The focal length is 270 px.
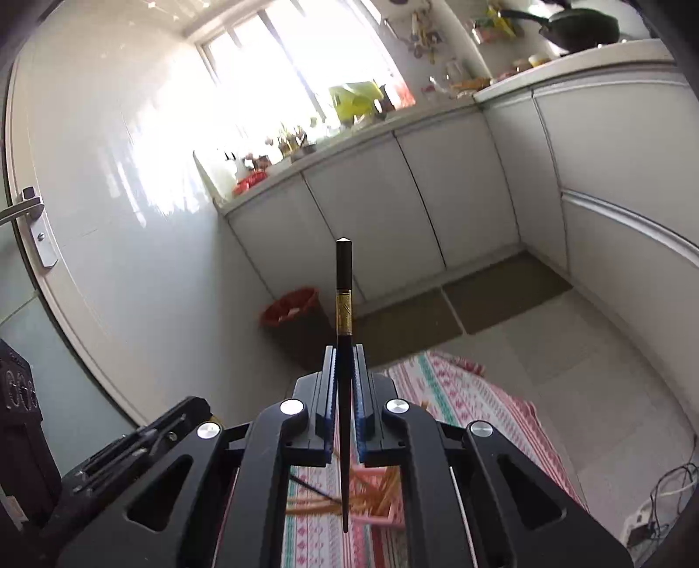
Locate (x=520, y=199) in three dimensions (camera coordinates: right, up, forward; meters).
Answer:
(0.739, 0.376, 0.910)

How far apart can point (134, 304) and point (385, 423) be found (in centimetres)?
73.3

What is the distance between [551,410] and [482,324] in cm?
45.6

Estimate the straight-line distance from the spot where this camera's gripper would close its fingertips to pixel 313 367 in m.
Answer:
1.046

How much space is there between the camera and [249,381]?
2.911 ft

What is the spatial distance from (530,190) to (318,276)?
3.230ft

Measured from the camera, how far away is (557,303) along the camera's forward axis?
0.773 m

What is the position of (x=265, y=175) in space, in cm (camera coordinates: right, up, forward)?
(-39.0, 55.9, 120.3)

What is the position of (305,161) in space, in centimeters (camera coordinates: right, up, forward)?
(-16.1, 51.3, 99.1)

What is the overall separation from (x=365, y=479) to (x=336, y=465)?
5.83 inches

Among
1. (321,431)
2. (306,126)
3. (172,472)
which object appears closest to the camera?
(172,472)

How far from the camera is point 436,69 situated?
3.755ft

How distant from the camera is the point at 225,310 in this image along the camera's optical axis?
2.994ft

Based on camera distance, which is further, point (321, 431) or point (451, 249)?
point (451, 249)

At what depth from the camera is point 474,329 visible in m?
0.909

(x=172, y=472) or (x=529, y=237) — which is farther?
(x=529, y=237)

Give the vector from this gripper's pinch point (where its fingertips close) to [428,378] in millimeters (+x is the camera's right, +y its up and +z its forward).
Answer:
(167, -143, 373)

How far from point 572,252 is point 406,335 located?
28.76 inches

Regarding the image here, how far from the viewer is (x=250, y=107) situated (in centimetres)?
141.2

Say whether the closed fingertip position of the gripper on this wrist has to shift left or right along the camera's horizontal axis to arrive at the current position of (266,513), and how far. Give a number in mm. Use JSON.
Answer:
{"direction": "left", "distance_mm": 18}

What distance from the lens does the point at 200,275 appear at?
2.774 feet

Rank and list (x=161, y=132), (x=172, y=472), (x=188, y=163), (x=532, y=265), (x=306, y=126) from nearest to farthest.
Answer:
(x=172, y=472) < (x=161, y=132) < (x=188, y=163) < (x=532, y=265) < (x=306, y=126)

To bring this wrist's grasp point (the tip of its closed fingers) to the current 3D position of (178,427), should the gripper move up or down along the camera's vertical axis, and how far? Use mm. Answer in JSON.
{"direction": "down", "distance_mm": 45}

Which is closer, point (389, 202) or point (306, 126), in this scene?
point (389, 202)

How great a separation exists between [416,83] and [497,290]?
1268mm

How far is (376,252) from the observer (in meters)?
1.159

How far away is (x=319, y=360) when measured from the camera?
110.8cm
